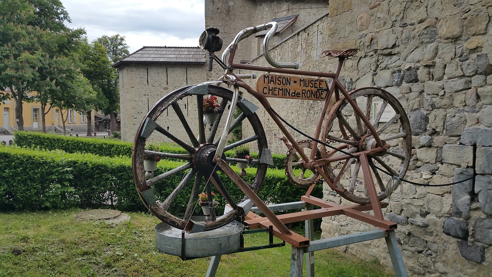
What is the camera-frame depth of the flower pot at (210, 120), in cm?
233.4
